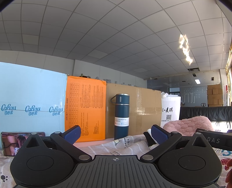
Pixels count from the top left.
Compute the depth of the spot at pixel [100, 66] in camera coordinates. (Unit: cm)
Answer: 461.1
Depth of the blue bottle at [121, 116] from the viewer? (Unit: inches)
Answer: 18.8
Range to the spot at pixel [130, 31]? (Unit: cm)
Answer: 225.3
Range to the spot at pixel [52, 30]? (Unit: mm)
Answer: 1953
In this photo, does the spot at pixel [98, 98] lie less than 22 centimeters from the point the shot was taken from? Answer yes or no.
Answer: no
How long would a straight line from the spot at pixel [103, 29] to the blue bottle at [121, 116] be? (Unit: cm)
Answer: 246.4
